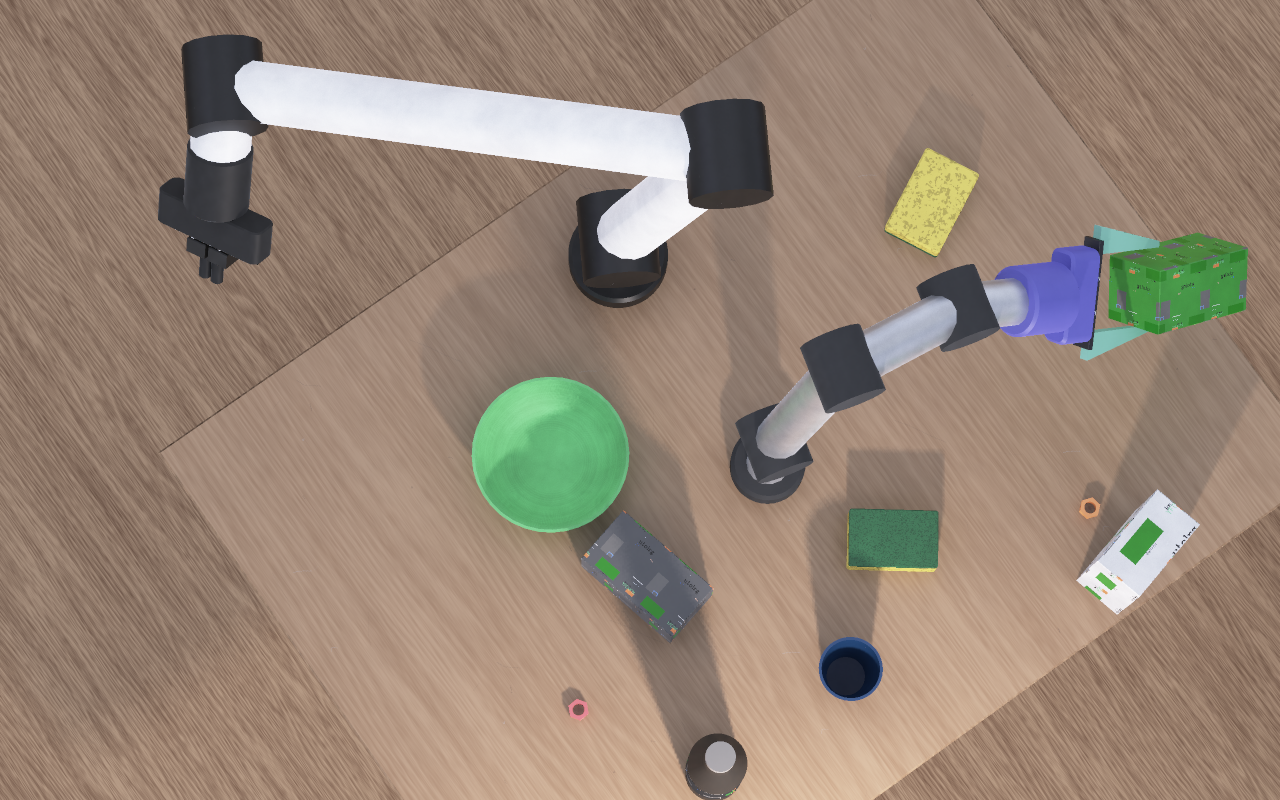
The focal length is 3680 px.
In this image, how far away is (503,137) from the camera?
3.536m

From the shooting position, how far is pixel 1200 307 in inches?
143.11

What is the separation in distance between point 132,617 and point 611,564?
1.147 meters

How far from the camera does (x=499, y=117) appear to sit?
353.6 cm

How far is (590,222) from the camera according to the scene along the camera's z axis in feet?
12.429

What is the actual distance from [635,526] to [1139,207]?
51.24 inches

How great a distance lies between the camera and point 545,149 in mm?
3525

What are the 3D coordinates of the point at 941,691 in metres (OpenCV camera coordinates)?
(0.315, 0.305, 3.847)

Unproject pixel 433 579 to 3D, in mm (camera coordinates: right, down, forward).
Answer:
(-217, 188, 3862)

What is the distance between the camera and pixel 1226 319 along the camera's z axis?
15.837ft

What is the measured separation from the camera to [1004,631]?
3858 millimetres

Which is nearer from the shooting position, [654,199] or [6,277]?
[654,199]

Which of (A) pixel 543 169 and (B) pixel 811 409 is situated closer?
(B) pixel 811 409

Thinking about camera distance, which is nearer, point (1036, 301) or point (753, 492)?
point (1036, 301)

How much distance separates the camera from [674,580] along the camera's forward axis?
379.1 centimetres

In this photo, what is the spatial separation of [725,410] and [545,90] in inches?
42.66

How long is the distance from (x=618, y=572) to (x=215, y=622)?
3.596 ft
